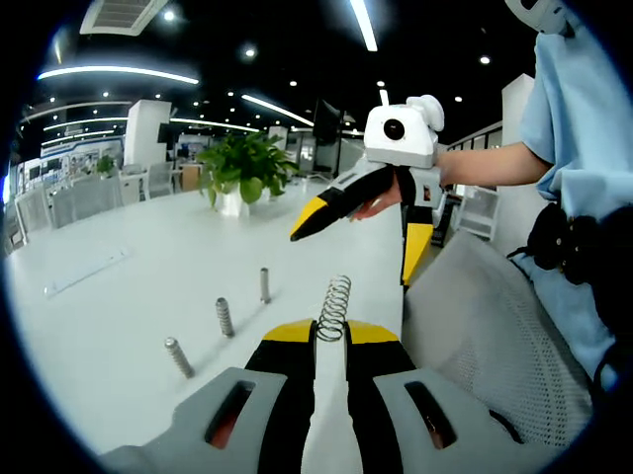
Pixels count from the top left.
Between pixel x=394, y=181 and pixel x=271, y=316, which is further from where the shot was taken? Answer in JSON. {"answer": "pixel x=271, y=316"}
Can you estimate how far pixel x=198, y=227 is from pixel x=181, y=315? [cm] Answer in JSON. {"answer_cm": 39.0}
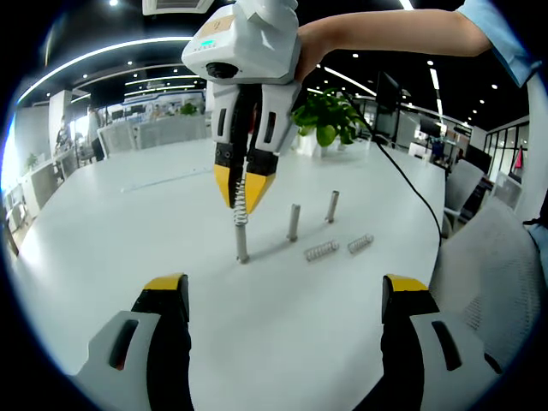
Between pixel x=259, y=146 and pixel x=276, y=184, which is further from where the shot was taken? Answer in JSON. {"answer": "pixel x=276, y=184"}
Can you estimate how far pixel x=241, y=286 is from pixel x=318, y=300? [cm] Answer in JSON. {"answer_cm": 8.7}
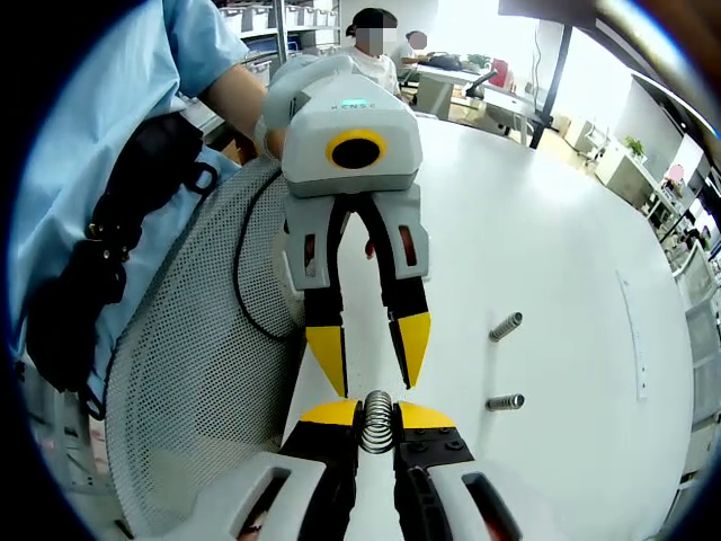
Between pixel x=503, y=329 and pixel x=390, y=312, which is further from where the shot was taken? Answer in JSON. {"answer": "pixel x=503, y=329"}
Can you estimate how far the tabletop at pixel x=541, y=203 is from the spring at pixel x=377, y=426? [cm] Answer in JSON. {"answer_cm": 52.5}
